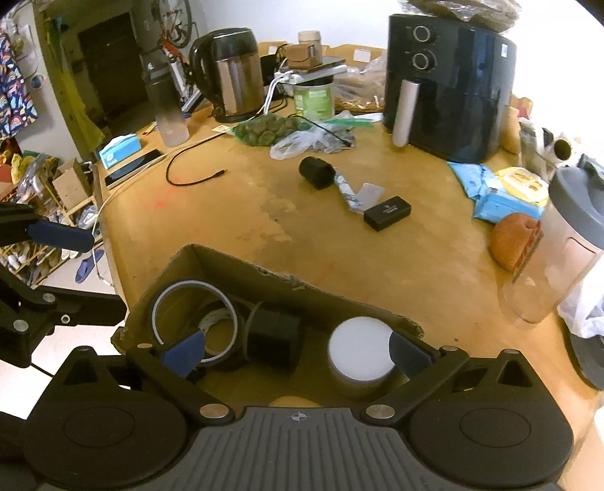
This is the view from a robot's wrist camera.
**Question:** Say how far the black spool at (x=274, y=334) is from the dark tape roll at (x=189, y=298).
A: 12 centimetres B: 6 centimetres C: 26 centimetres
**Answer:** A

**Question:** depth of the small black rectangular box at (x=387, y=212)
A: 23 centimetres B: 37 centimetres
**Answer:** B

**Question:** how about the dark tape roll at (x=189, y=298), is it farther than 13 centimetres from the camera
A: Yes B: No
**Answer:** A

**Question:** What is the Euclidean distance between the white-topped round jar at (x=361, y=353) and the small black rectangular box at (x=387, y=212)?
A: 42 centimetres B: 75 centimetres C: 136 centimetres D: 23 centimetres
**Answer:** D

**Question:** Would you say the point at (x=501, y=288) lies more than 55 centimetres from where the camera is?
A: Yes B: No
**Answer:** B

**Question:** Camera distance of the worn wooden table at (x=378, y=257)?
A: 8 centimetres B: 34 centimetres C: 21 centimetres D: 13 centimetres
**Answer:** B

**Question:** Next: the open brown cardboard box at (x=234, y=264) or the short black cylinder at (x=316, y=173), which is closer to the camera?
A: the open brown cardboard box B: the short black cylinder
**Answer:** A

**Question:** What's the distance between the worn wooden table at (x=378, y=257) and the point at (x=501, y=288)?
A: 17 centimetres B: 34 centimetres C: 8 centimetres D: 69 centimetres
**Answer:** A

